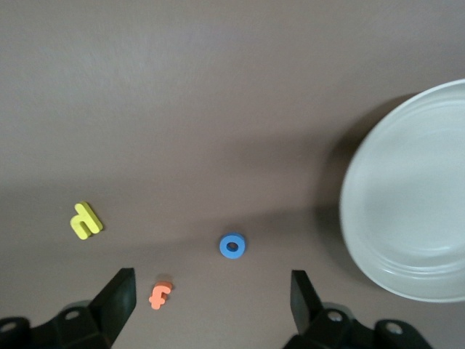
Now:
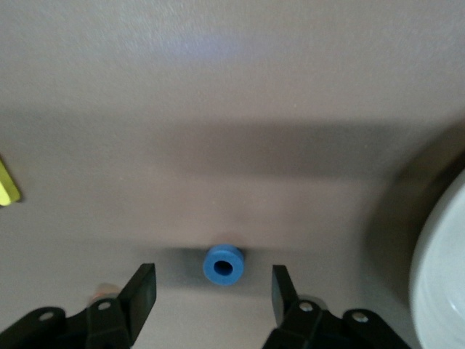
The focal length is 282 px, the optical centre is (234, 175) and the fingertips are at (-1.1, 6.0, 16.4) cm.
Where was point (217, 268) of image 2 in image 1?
[228, 247]
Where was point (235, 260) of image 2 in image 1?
[238, 240]
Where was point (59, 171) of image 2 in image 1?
[124, 206]
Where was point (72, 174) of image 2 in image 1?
[131, 207]
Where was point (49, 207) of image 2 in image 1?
[120, 230]
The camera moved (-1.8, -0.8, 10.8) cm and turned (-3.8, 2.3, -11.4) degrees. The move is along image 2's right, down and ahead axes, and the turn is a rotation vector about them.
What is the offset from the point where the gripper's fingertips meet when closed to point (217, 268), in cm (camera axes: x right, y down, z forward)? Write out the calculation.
Match in image 1: (228, 247)
Lens distortion: small
Corrected for the turn = (228, 247) rotated by (3.8, -2.3, 11.4) degrees = (205, 224)
Parallax in y = 224 - 268 = -44 px
Pixels from centre = 224 - 175 = 49 px
Depth = (focal length × move down - pixels from centre × move ahead) / parallax = (282 × (-0.8) - 49 × 10.8) / (-44) = (-225.6 - 529.2) / (-44) = -754.8 / (-44) = 17.2 cm
Right of the camera = (x - centre x) × depth / focal length = (217 - 234) × 17.2 / 282 = -1.0 cm
Down from the camera = (y - centre y) × depth / focal length = (268 - 175) × 17.2 / 282 = 5.7 cm
From the fingertips = (right, down, depth) - fingertips = (-1.0, 5.7, 17.2) - (-1.1, 6.0, 16.4) = (0.1, -0.3, 0.8) cm
Between the fingers? maybe
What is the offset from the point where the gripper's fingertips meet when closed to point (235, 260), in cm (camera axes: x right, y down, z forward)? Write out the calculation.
Match in image 1: (238, 240)
Lens distortion: small
Corrected for the turn = (238, 240) rotated by (3.8, -2.3, 11.4) degrees = (216, 219)
Parallax in y = 219 - 260 = -41 px
Pixels from centre = 219 - 175 = 44 px
Depth = (focal length × move down - pixels from centre × move ahead) / parallax = (282 × (-0.8) - 44 × 10.8) / (-41) = (-225.6 - 475.2) / (-41) = -700.8 / (-41) = 17.1 cm
Right of the camera = (x - centre x) × depth / focal length = (235 - 234) × 17.1 / 282 = 0.1 cm
Down from the camera = (y - centre y) × depth / focal length = (260 - 175) × 17.1 / 282 = 5.2 cm
From the fingertips = (right, down, depth) - fingertips = (0.1, 5.2, 17.1) - (-1.1, 6.0, 16.4) = (1.2, -0.8, 0.7) cm
Between the fingers? maybe
